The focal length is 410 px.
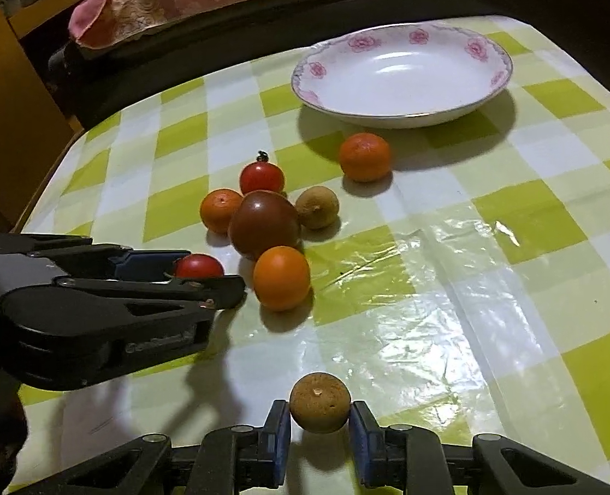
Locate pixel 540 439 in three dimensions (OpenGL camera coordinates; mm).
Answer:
(100, -78, -136)

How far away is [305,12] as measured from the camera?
1.324 feet

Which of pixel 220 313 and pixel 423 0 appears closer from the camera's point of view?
pixel 220 313

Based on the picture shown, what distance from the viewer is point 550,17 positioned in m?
0.38

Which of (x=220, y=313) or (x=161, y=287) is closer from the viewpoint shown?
(x=161, y=287)

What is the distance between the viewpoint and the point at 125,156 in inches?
14.94

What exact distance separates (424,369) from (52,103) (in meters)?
1.03

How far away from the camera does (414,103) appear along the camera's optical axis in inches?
11.96

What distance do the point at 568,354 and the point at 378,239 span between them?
4.83 inches

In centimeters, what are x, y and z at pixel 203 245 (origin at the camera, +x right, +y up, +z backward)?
(-6.8, 0.2, -26.6)

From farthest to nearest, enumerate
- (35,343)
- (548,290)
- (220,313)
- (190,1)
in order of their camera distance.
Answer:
1. (190,1)
2. (220,313)
3. (548,290)
4. (35,343)

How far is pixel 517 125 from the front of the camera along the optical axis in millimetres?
268

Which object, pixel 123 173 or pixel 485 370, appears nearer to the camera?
pixel 485 370

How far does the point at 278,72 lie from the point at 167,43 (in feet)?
0.53

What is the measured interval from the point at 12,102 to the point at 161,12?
0.56 metres

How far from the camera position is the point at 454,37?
12.98 inches

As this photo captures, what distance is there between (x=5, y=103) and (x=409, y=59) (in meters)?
0.83

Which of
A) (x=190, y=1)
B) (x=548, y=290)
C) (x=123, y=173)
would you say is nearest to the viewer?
(x=548, y=290)

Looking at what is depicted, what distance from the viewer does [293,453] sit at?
163 millimetres

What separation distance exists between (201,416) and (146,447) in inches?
4.53

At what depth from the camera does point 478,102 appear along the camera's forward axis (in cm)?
24.2

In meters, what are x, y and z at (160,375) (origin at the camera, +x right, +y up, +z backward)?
(-0.082, -0.069, -0.207)

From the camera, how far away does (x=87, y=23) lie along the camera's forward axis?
1.290 ft
